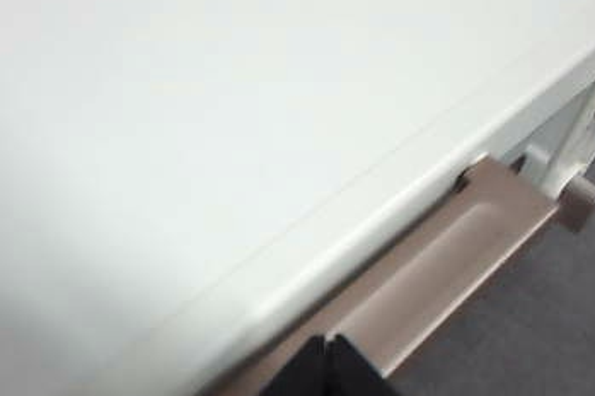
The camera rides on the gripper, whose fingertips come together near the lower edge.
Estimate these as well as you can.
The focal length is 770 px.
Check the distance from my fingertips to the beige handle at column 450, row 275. 83 millimeters away.
